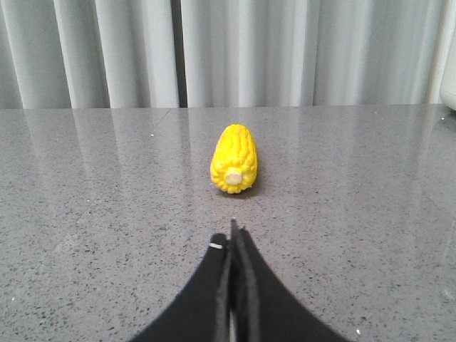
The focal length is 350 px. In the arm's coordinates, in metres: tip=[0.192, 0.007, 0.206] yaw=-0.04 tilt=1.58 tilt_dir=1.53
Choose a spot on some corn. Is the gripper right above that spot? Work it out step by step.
Corn: at (234, 159)
Going straight down, the gripper lands: below the picture
Gap right in the picture ≈ 0.000 m
Gap up in the picture ≈ 0.239 m
Picture right, in the arm's axes = (cos(yaw), sin(yaw)) = (cos(-0.04), sin(-0.04)) = (0.999, -0.040)
Picture up, in the arm's axes = (-sin(yaw), cos(yaw)) = (0.040, 0.999)
Move = gap right × picture right + gap up × picture up = 0.000 × (0.999, -0.040) + 0.239 × (0.040, 0.999) = (0.010, 0.239) m
New position = tip + move = (0.192, 0.007) + (0.010, 0.239) = (0.202, 0.246) m
Length of the move = √(0.010² + 0.239²) = 0.239 m
Lined up (within 0.02 m)? 0.239 ≥ 0.02, so no
